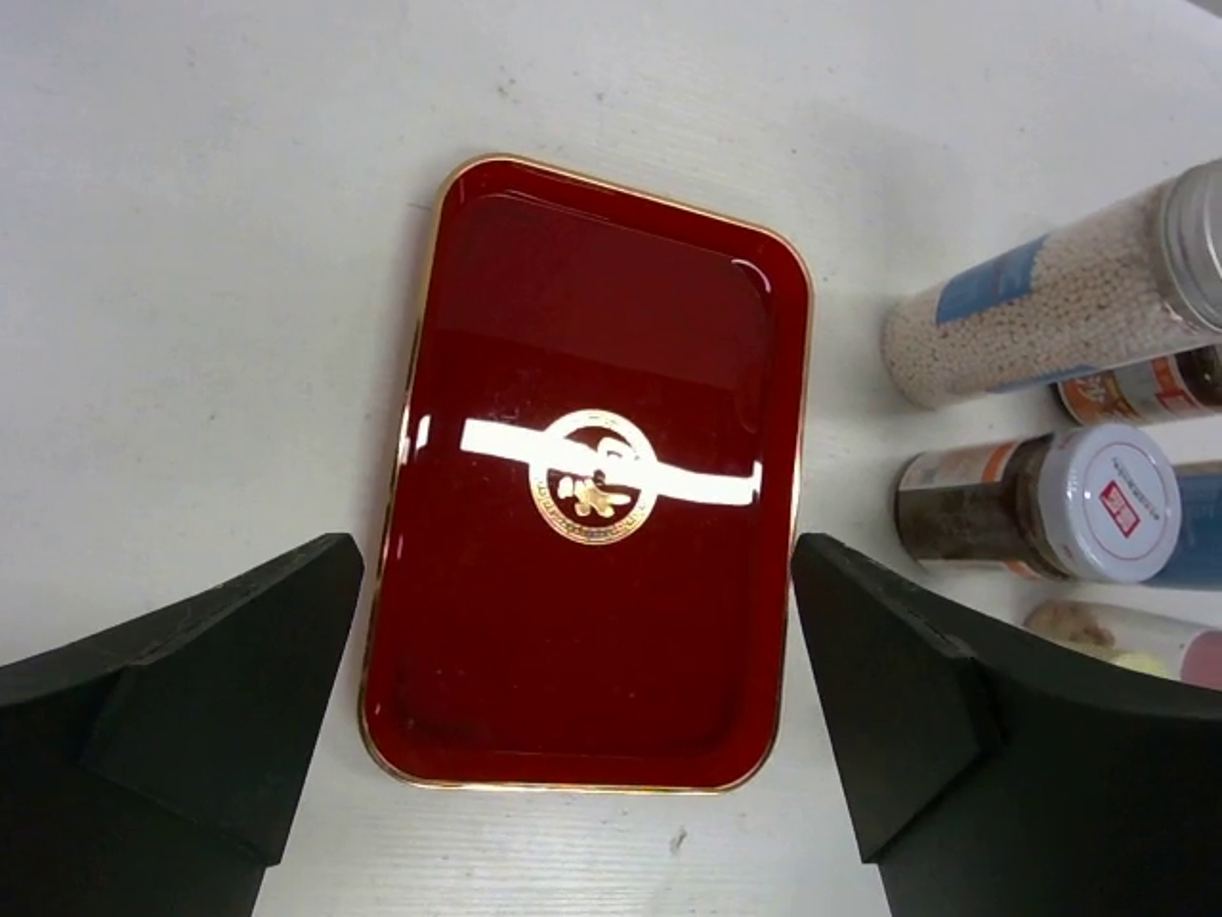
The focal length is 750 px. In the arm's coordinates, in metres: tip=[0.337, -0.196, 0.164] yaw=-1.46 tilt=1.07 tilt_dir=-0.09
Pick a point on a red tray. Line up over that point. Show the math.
Red tray: pixel (579, 631)
Going straight down, the gripper lands at: (452, 566)
Offset right in the image ≈ 0.052 m
Offset up in the image ≈ -0.025 m
Image right, in the arm's axes = (cos(yaw), sin(yaw)) = (cos(-1.46), sin(-1.46)) = (0.111, -0.994)
Image up, in the arm's axes = (-sin(yaw), cos(yaw)) = (0.994, 0.111)
Move = offset right × image right + offset up × image up = 0.052 × (0.111, -0.994) + (-0.025) × (0.994, 0.111) = (-0.019, -0.054) m
Target = tip + move = (0.337, -0.196) + (-0.019, -0.054) = (0.318, -0.250) m
Length of the move = √((-0.019)² + (-0.054)²) = 0.057 m
Lined up already (within 0.02 m)? 0.057 ≥ 0.02, so no
